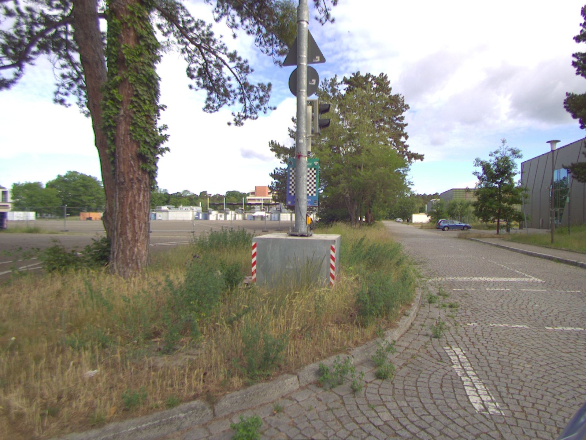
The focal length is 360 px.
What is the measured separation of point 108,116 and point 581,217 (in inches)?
1679

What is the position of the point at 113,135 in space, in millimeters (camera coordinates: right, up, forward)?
(-3240, 1475, 6732)

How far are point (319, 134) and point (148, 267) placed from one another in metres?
3.88

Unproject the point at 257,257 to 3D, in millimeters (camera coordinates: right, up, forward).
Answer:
(-583, -598, 6144)

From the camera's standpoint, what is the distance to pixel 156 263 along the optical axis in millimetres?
7847

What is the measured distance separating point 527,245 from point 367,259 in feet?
51.4

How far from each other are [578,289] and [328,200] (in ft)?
101

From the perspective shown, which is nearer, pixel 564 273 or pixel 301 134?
pixel 301 134

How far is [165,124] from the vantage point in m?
7.06

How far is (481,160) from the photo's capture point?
30513mm

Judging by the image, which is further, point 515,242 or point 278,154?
point 278,154

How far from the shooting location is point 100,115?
20.9 ft

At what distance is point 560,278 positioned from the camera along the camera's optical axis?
29.3 ft

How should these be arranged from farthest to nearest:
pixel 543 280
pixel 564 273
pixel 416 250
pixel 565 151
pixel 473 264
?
pixel 565 151
pixel 416 250
pixel 473 264
pixel 564 273
pixel 543 280

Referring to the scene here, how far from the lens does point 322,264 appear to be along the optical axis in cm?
589

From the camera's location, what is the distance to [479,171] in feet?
102

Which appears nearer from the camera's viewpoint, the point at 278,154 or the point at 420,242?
the point at 420,242

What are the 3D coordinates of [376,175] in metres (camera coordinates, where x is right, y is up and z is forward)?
(7.68, 3.95, 32.99)

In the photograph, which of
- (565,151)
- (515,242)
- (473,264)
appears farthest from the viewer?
(565,151)

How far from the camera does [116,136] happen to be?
6.67 metres

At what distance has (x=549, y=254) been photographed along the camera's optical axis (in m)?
14.8

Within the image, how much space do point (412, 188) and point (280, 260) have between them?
30.4 m

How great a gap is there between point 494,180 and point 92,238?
31.3 metres
